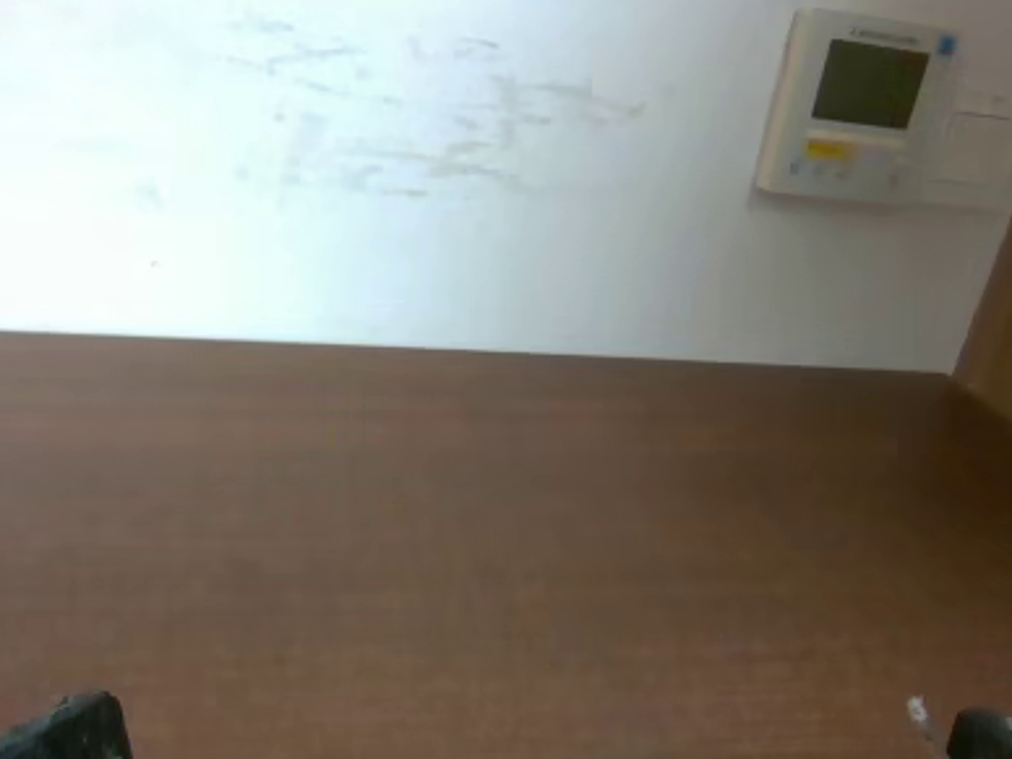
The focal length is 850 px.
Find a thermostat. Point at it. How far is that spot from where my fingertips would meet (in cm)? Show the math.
Where the fingertips would meet: at (541, 743), depth ≈ 9.5 cm
Thermostat: at (859, 105), depth ≈ 61.7 cm
Ahead = object depth - fingertip depth = 61.7 - 9.5 = 52.2 cm
Right of the fingertips ≈ 23.2 cm
Down from the fingertips ≈ -27.4 cm
Straight-line distance = √(ahead² + right² + down²) = √(52.2² + 23.2² + (-27.4)²) = 63.4 cm
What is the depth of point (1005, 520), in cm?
54.2
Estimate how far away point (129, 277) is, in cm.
56.0
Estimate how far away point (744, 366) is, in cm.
70.4
